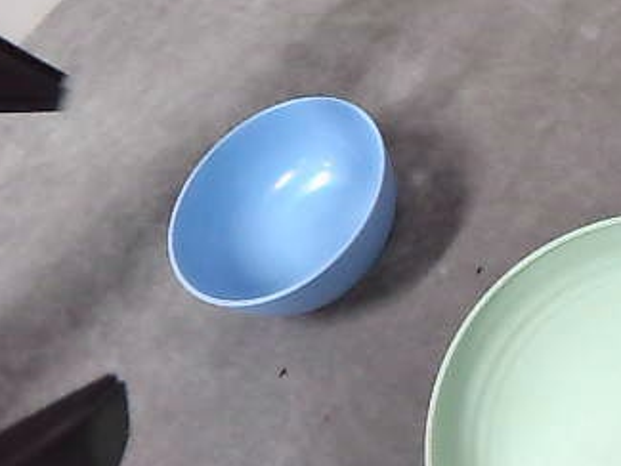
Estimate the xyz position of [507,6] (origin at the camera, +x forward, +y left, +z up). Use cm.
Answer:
(54.3, -12.7, 14.8)

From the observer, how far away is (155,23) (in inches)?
29.02

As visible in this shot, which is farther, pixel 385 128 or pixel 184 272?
pixel 385 128

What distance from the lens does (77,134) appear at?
705 millimetres

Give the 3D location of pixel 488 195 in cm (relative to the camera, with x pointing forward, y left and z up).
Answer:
(47.4, -9.9, 2.1)

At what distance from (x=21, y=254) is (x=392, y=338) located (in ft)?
1.048

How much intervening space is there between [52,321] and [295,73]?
231mm

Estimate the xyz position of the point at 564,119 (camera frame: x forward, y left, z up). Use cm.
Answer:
(47.3, -14.3, 6.5)

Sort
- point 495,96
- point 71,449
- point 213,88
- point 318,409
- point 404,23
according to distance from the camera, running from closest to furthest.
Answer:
point 71,449 < point 318,409 < point 495,96 < point 404,23 < point 213,88

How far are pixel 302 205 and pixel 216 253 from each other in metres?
0.058

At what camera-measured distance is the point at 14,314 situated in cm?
62.6

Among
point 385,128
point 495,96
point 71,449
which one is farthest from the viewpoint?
point 385,128

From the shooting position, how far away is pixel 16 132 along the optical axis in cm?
75.0

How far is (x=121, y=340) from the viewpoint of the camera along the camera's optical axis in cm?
56.2

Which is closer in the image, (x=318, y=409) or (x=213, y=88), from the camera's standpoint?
(x=318, y=409)

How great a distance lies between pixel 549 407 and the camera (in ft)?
1.269

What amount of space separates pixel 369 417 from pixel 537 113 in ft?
0.645

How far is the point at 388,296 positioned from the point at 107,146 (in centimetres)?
29.8

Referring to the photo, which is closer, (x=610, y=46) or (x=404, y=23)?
(x=610, y=46)

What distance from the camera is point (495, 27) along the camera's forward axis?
1.766 feet

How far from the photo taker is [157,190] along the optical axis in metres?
0.622

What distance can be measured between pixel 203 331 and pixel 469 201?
0.581ft

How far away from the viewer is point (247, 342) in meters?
0.509
